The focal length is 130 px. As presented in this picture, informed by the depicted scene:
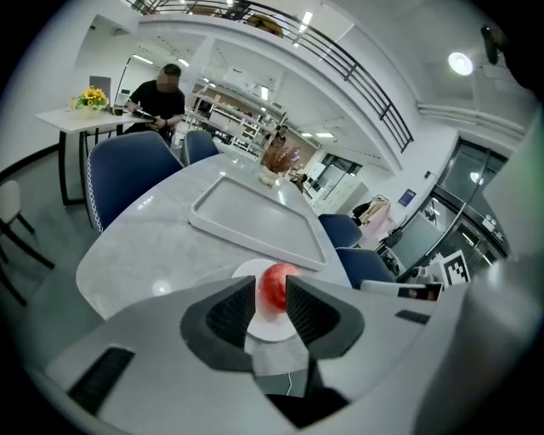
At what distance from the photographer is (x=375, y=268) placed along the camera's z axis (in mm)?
515

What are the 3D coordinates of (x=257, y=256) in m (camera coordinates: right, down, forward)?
(-0.029, 0.091, 0.278)

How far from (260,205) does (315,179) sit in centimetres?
552.4

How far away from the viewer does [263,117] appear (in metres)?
2.382

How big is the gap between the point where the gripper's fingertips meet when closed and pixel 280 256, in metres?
0.191

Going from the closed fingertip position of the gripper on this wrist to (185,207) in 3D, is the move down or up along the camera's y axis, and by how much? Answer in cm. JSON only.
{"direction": "up", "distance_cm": 7.1}

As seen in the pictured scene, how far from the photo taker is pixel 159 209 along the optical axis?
222 millimetres

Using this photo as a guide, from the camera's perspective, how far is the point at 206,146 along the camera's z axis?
67.4 centimetres

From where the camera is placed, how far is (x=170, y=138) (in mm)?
954

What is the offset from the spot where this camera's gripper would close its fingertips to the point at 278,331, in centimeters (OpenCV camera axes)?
(0.4, 13.7, 5.7)

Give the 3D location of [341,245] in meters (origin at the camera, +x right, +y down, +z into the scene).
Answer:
(0.455, 0.200, 0.763)

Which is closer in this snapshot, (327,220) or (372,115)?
(327,220)

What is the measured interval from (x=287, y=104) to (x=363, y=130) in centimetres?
293.1

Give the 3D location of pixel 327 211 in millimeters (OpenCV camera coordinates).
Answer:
(1889, -139, 4088)

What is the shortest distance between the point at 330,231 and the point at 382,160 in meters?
3.596

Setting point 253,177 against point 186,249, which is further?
point 253,177

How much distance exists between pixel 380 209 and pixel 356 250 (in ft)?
8.714

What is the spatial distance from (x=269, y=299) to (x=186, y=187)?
34.8 centimetres

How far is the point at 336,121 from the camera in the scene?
2904 mm

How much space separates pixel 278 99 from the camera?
11.766 feet

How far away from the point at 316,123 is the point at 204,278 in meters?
5.379

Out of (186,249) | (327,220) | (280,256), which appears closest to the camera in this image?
(186,249)

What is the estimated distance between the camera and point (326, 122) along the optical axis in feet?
10.961

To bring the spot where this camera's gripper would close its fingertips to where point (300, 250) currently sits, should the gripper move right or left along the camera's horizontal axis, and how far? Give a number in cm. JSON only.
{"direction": "right", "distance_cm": 7.8}

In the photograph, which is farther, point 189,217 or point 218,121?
point 218,121

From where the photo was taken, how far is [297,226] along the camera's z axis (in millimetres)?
468

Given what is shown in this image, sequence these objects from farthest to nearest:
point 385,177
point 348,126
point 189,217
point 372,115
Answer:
point 385,177
point 348,126
point 372,115
point 189,217
